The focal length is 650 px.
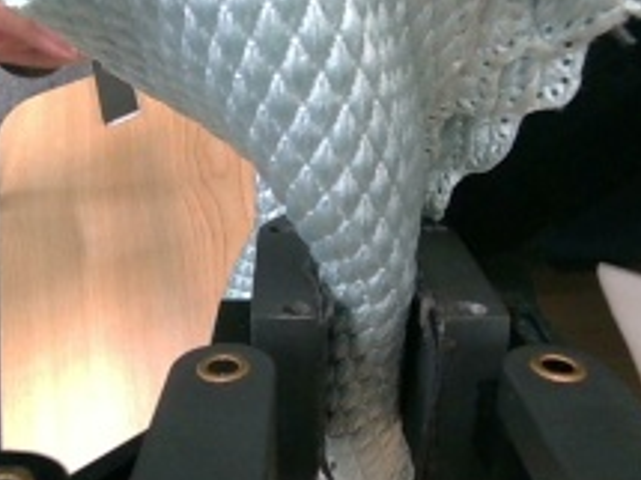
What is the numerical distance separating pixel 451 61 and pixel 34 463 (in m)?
0.062

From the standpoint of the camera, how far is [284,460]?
7.8 centimetres

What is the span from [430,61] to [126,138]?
0.959 feet

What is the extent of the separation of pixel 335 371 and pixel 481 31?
1.84 inches

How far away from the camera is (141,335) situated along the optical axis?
0.295 meters

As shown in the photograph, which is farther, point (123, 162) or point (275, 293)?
point (123, 162)

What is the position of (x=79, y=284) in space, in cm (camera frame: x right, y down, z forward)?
(-11.8, 2.2, 31.2)

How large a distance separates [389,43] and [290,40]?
0.43 inches

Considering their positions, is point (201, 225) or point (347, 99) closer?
point (347, 99)

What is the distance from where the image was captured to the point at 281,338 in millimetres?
75

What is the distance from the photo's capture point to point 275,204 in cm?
9.2

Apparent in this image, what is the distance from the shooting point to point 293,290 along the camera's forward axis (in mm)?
79

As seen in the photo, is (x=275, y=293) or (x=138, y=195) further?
(x=138, y=195)

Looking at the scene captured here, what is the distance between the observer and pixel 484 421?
0.078 meters

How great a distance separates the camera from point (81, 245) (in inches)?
12.60

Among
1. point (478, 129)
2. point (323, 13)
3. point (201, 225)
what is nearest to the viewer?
point (323, 13)

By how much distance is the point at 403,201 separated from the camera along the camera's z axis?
0.078 meters

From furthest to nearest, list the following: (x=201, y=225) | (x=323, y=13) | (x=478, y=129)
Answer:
(x=201, y=225) > (x=478, y=129) > (x=323, y=13)

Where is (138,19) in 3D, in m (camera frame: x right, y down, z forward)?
(-0.018, -0.022, 0.065)

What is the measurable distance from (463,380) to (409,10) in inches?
1.66

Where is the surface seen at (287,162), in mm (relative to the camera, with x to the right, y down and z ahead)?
(-4, -9, 72)

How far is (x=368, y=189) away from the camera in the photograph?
0.074m
